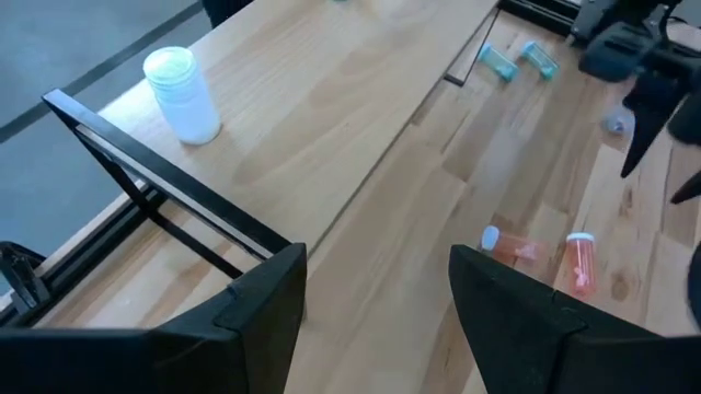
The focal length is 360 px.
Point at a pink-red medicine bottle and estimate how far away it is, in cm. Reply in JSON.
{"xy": [581, 262], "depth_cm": 38.3}
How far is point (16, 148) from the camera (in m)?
1.342
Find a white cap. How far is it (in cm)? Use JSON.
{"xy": [490, 234], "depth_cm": 38.8}
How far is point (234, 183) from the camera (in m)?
0.244
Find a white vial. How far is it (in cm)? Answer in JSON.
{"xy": [171, 67], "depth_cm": 21.7}
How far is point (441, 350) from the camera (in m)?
0.340
